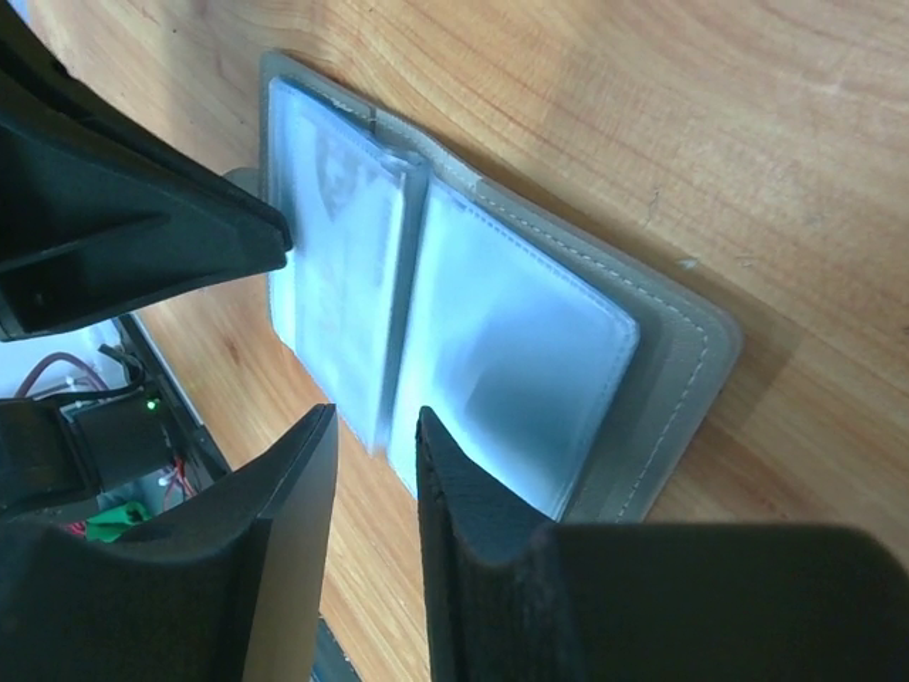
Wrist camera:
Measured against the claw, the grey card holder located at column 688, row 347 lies right.
